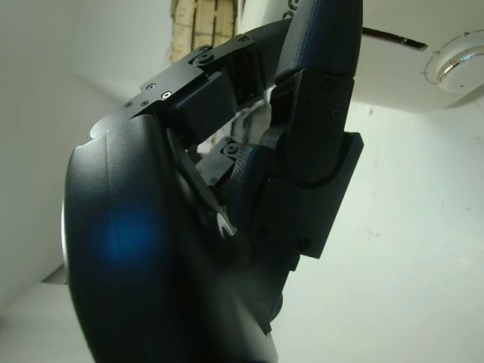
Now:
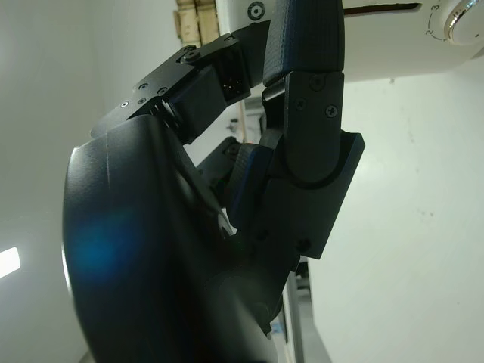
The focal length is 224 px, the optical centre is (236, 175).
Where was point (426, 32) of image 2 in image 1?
[422, 73]
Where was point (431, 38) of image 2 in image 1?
[424, 79]
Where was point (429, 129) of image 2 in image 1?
[393, 161]
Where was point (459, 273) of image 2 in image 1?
[391, 289]
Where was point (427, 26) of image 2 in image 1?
[425, 67]
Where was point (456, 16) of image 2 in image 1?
[452, 64]
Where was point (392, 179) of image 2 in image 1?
[350, 199]
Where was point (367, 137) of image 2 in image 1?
hidden
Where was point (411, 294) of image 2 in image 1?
[344, 303]
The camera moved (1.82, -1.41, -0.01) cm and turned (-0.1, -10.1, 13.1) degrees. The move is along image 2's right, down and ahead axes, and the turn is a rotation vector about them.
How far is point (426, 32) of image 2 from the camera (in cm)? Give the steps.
In image 1: (422, 73)
Lens distortion: too large to triangulate
Estimated depth ~ 11.2 cm
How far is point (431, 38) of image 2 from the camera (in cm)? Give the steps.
In image 1: (424, 79)
Lens distortion: too large to triangulate
Estimated depth ~ 11.5 cm
